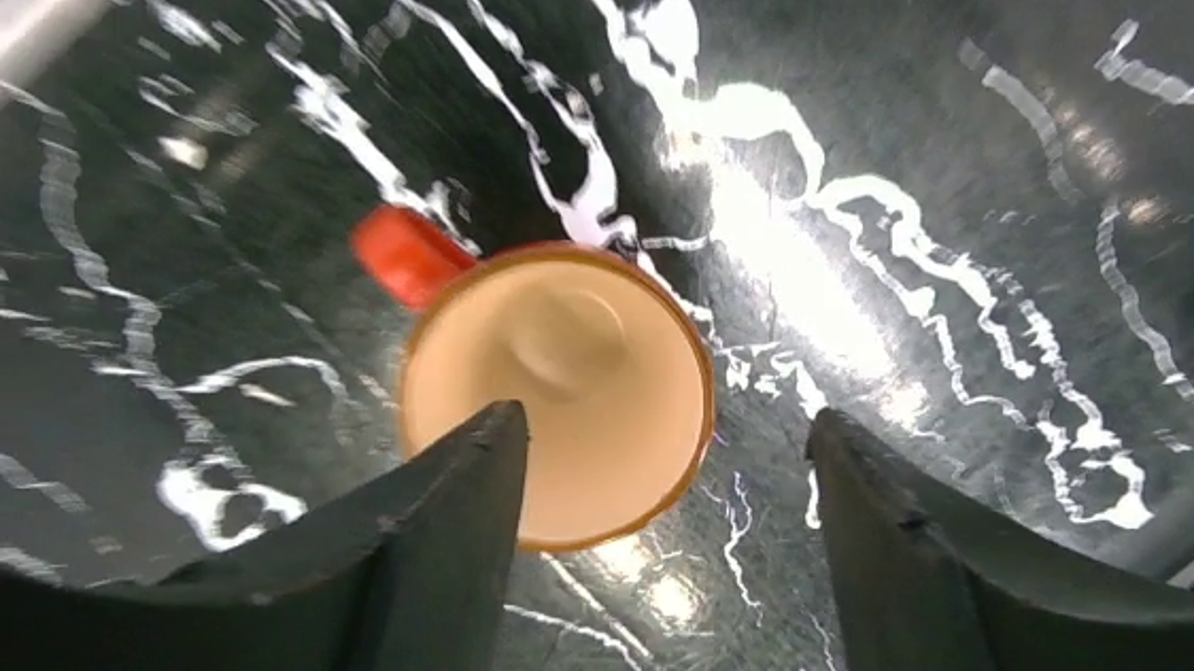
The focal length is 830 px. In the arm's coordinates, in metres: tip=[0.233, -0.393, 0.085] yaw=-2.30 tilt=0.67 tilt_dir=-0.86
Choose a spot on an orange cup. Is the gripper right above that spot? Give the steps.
Orange cup: pixel (555, 328)
Going straight down, the gripper lands at: (663, 389)
Error right in the picture ≈ -0.021 m
Error up in the picture ≈ 0.013 m
Picture right, in the arm's axes = (cos(yaw), sin(yaw)) = (cos(-2.30), sin(-2.30)) = (-0.666, -0.746)
Picture up, in the arm's axes = (-sin(yaw), cos(yaw)) = (0.746, -0.666)
Move = error right * picture right + error up * picture up = -0.021 * (-0.666, -0.746) + 0.013 * (0.746, -0.666) = (0.024, 0.007) m
Target = tip + move = (0.233, -0.393) + (0.024, 0.007) = (0.257, -0.386) m
Length of the move = sqrt(0.024^2 + 0.007^2) = 0.025 m
Lined up (within 0.02 m)? 0.025 >= 0.02, so no
